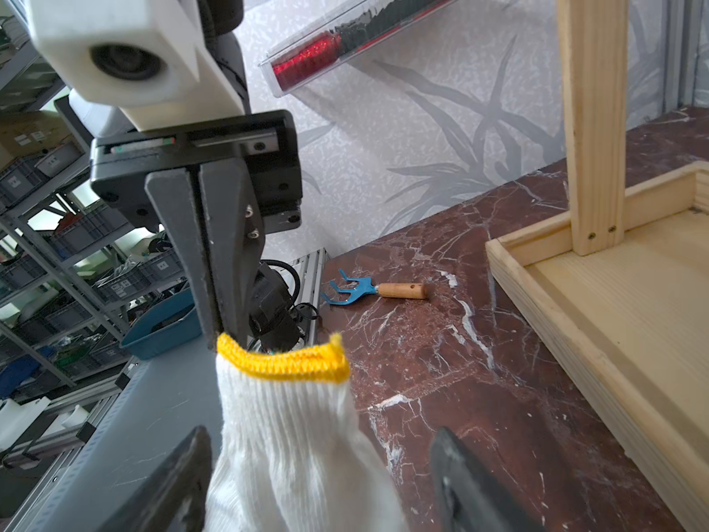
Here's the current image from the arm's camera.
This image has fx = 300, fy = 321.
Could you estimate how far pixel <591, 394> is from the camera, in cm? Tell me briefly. In camera coordinates, pixel <591, 394> has a depth of 28 centimetres.
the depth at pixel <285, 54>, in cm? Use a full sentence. From the viewpoint of this photo, pixel <285, 54> is 49 centimetres away.
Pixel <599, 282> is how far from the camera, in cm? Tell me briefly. From the lens, pixel <599, 282> is about 38 centimetres away.
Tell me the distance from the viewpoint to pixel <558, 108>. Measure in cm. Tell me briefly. Pixel <558, 108> sits 64 centimetres from the camera.
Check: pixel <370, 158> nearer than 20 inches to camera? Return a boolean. False
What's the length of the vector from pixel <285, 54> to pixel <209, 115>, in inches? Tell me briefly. The straight-line distance between pixel <285, 54> and pixel <209, 115> is 17 inches.
